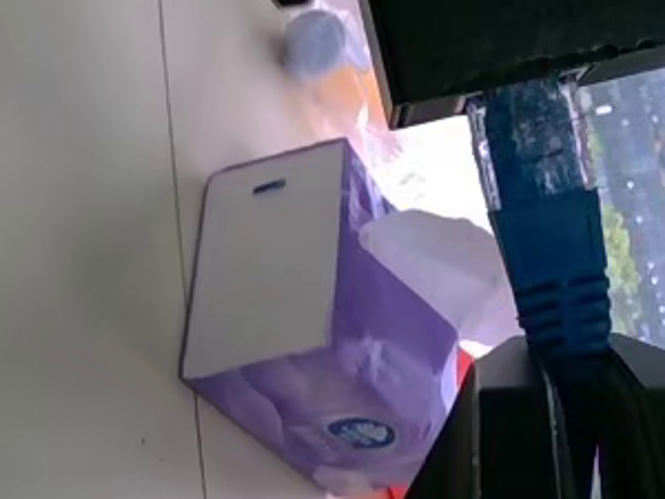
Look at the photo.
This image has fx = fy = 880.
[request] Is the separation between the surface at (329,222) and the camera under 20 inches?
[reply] yes
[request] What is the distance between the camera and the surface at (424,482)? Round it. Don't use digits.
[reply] three inches
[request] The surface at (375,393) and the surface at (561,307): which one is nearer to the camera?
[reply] the surface at (561,307)
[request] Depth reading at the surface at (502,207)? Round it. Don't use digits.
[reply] three inches
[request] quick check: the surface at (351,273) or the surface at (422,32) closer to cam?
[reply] the surface at (422,32)
